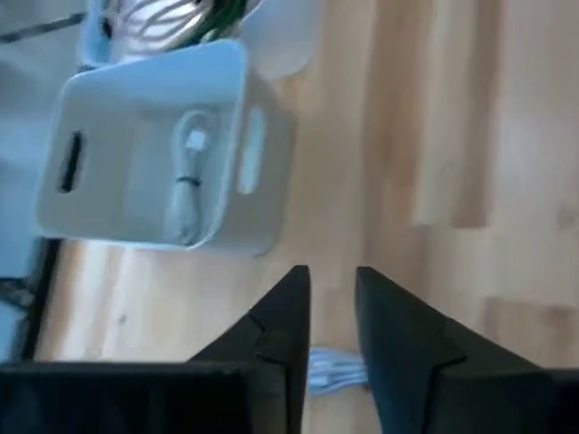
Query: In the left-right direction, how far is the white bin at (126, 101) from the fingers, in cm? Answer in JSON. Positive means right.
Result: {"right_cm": -16.4}
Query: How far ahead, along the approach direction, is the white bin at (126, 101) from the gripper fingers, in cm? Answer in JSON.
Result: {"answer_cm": 27.5}
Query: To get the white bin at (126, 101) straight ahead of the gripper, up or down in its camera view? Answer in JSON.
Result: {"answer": "up"}
